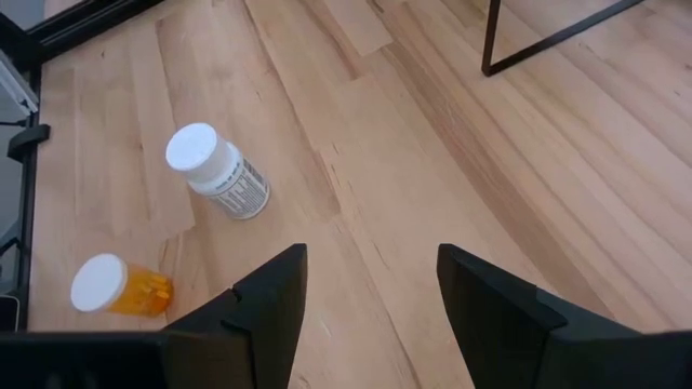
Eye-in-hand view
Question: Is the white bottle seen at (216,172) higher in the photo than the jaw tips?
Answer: Yes.

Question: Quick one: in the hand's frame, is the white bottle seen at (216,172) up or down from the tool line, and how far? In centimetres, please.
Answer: 2.4 centimetres down.

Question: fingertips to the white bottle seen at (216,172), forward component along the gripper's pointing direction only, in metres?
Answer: 0.169 metres.

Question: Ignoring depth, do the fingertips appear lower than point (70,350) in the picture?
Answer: No.

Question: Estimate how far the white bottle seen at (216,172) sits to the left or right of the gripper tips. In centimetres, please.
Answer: 11.0 centimetres left.

